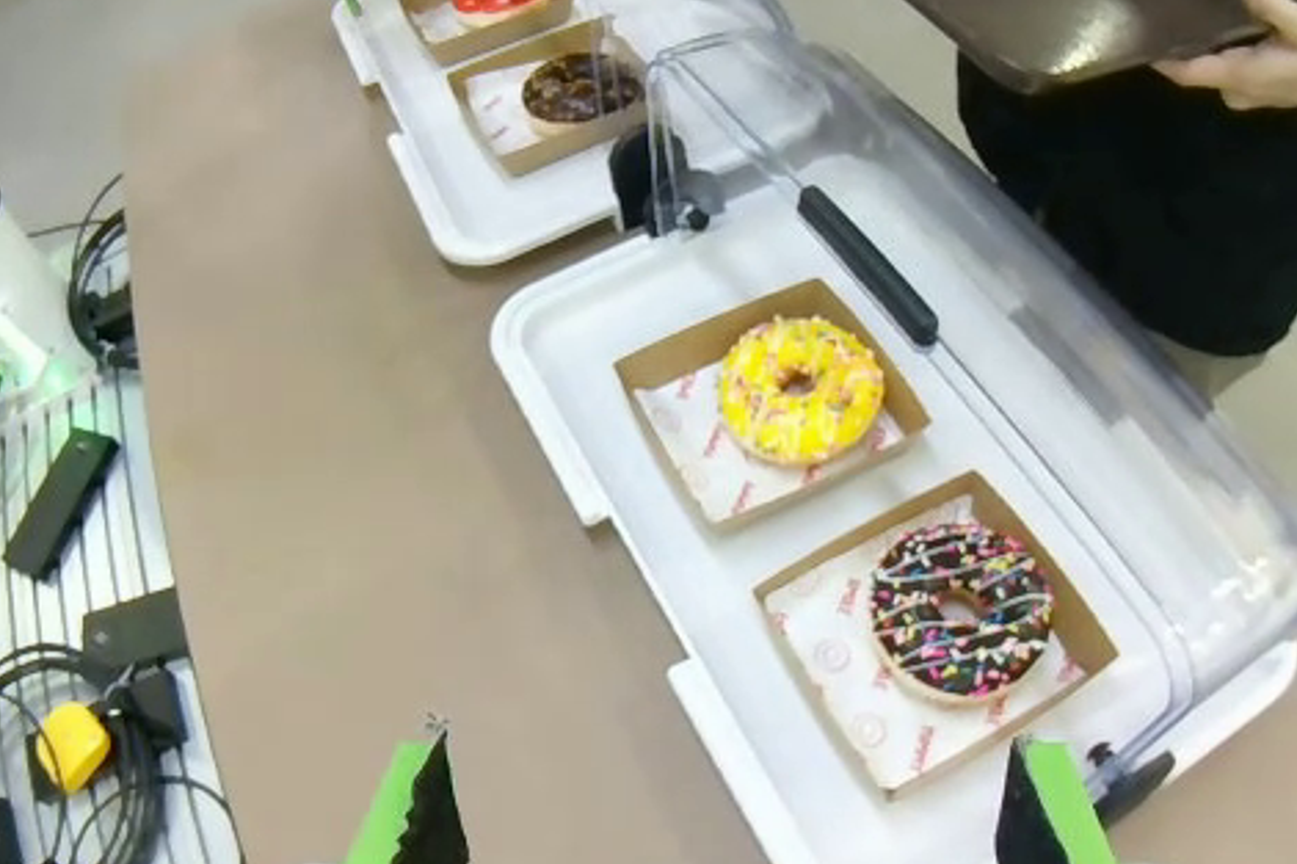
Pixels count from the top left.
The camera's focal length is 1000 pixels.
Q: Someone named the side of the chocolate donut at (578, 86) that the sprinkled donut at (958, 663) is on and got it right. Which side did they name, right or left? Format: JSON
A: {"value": "right"}
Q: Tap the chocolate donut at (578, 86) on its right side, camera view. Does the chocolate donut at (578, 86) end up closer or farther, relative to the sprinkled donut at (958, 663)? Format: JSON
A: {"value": "farther"}
